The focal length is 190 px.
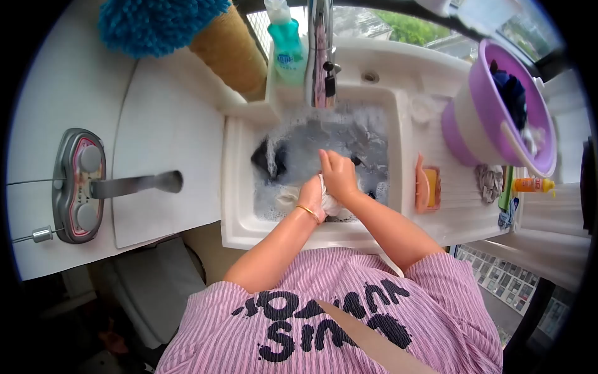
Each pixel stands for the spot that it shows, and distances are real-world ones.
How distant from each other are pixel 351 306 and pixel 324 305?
0.044 meters

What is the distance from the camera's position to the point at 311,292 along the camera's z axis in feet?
1.021

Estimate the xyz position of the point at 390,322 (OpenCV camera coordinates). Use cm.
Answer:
(11.0, 16.5, 17.2)

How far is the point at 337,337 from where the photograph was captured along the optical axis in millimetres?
165

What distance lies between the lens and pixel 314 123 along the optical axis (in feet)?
1.892

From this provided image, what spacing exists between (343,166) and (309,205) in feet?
0.392

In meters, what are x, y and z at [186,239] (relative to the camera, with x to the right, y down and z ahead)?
(-1.027, 0.476, 1.497)

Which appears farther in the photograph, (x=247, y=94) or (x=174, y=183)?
(x=247, y=94)

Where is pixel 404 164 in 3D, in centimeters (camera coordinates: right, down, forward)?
(29.2, -6.4, 47.5)

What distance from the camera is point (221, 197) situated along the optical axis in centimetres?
52.3

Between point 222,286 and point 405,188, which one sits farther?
point 405,188

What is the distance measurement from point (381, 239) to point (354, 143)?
1.038 ft

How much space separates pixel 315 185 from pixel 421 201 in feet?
0.962

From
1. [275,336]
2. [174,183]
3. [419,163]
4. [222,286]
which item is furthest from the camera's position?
[419,163]

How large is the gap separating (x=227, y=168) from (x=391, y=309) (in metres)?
0.509

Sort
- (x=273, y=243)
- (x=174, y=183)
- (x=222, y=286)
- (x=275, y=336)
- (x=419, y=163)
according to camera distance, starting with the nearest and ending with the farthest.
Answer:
(x=275, y=336) < (x=174, y=183) < (x=222, y=286) < (x=273, y=243) < (x=419, y=163)

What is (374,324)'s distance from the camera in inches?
7.08

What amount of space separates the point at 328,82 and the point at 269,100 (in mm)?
282

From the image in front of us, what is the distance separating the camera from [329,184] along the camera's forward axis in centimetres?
42.9

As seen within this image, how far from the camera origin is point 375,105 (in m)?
0.545

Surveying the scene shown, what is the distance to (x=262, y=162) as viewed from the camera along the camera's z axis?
0.597 metres

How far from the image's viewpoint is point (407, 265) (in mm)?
307
